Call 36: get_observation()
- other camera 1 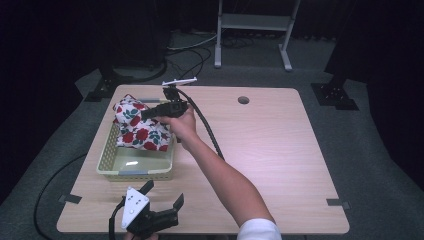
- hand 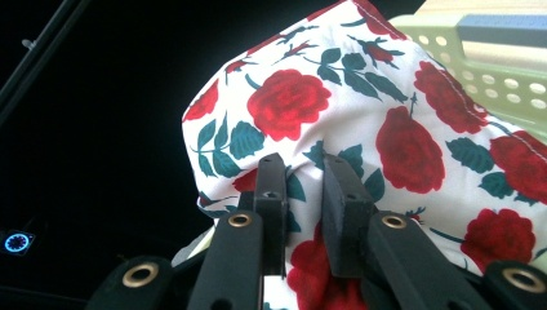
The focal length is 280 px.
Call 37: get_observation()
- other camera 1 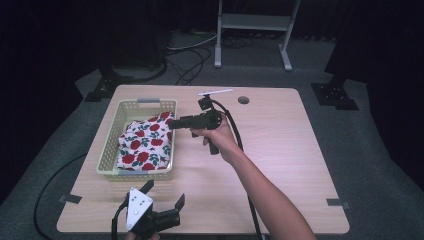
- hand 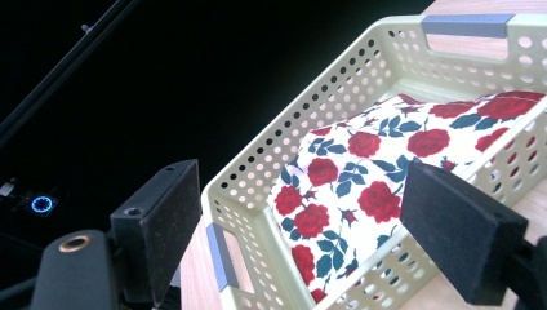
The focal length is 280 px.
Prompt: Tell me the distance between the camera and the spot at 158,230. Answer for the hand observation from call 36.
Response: I'd estimate 109.9 cm.

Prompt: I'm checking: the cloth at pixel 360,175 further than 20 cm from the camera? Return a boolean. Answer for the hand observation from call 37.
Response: True

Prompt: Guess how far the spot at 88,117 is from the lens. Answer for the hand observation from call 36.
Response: I'd estimate 77.2 cm.

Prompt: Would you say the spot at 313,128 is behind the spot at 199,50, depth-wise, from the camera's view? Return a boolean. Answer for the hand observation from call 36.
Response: False

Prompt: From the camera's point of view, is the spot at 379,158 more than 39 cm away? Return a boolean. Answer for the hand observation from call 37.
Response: False

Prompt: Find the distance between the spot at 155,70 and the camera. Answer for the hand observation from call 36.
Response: That's 77.6 cm.

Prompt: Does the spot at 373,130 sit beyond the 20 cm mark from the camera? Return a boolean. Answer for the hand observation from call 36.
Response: False

